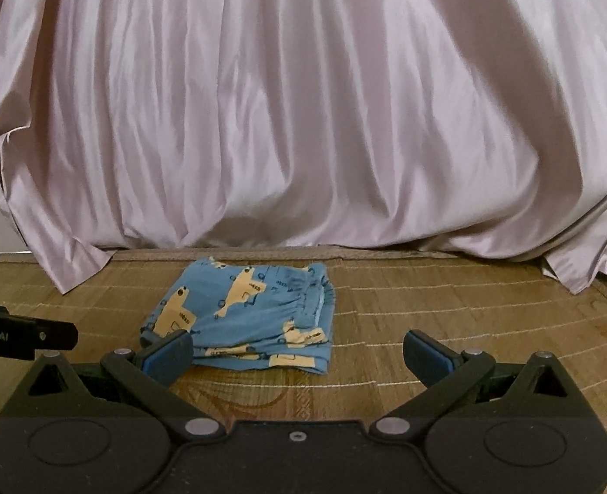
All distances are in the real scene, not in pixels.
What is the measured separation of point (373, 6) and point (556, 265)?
52.8 centimetres

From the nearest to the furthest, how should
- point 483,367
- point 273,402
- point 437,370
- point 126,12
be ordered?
point 483,367
point 437,370
point 273,402
point 126,12

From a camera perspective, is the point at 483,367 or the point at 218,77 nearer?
the point at 483,367

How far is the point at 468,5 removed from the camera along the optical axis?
360 mm

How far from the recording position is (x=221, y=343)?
0.996ft

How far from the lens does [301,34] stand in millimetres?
411

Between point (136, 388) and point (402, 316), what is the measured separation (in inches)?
13.90

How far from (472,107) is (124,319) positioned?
59.0 cm

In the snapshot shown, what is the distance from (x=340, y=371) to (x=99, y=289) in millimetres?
382

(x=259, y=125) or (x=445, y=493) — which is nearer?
(x=445, y=493)

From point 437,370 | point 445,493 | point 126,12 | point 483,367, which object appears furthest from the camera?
point 126,12

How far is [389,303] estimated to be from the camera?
0.406 metres

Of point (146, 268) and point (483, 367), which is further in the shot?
point (146, 268)

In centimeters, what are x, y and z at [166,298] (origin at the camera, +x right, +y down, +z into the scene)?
(-15.3, 5.7, 33.7)

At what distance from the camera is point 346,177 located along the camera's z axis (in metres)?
0.529

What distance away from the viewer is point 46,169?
483 mm

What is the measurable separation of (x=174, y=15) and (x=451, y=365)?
645mm

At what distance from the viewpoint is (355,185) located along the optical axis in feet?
1.744

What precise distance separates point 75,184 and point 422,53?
0.655m

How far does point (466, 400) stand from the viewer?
66 millimetres

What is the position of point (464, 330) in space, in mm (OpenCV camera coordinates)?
(191, 97, 342)

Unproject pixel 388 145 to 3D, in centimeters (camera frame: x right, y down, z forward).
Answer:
(13.6, -16.2, 49.1)

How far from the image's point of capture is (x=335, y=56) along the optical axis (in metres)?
0.433
